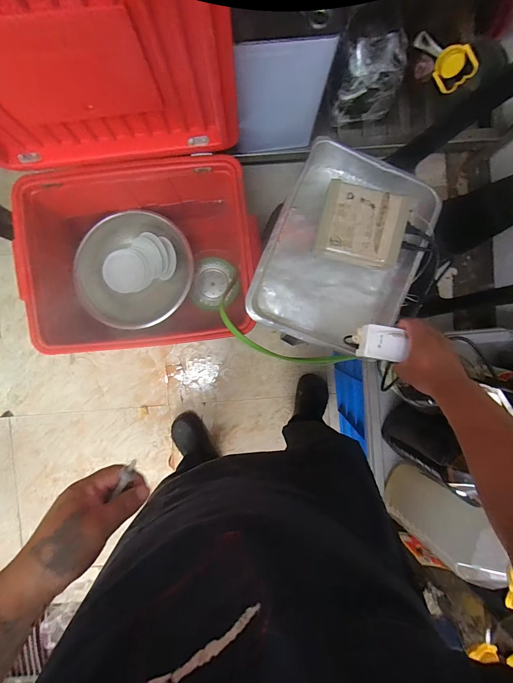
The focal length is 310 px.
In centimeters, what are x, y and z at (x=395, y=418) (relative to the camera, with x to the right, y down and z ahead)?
(34.1, 19.0, 76.0)

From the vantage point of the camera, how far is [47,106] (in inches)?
23.72

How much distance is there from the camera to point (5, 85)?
547 millimetres

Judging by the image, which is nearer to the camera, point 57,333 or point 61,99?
point 61,99

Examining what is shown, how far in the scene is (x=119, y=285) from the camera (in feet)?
3.354

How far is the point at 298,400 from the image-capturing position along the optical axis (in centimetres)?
113.5

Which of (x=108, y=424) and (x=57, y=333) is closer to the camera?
(x=57, y=333)

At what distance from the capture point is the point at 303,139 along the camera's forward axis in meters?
0.884

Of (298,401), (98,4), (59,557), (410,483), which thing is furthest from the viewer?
(298,401)

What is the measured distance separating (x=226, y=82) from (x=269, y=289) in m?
0.393

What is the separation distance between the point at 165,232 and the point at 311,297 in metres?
0.530

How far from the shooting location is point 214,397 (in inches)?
45.74

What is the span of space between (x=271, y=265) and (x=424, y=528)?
668 mm

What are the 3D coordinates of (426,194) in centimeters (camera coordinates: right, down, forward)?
(38.4, -33.3, 69.8)

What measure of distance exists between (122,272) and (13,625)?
3.028 feet

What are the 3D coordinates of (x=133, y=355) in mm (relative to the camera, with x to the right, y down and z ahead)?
(-462, 54, 1159)

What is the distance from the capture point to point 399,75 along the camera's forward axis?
80.2 cm

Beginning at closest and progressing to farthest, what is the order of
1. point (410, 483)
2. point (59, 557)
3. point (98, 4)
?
point (59, 557), point (98, 4), point (410, 483)

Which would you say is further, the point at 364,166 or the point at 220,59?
the point at 364,166

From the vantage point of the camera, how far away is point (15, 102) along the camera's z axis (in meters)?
0.580

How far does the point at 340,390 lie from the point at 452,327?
1.497 feet

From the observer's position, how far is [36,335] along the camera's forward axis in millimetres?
793

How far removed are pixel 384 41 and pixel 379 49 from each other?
1.7 cm
